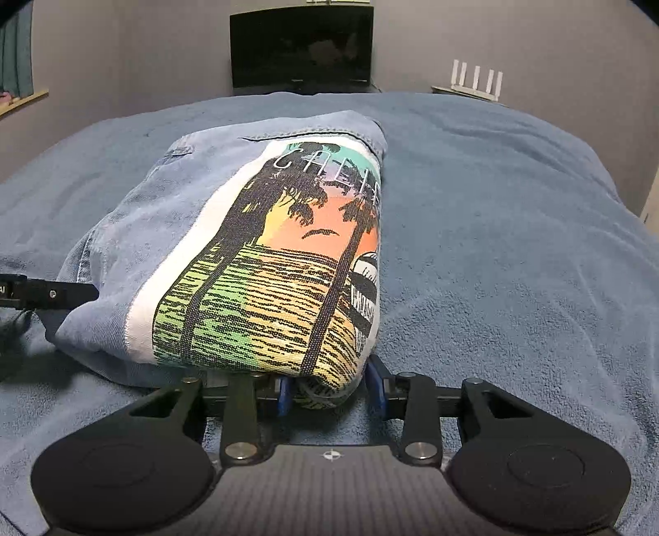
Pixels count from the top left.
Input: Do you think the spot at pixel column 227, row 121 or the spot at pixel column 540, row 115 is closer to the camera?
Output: the spot at pixel column 227, row 121
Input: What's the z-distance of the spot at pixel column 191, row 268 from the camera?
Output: 4.9 inches
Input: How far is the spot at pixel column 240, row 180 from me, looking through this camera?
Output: 7.0 inches
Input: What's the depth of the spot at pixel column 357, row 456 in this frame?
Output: 2.3 inches
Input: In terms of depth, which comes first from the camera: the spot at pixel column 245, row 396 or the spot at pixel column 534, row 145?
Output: the spot at pixel column 245, row 396
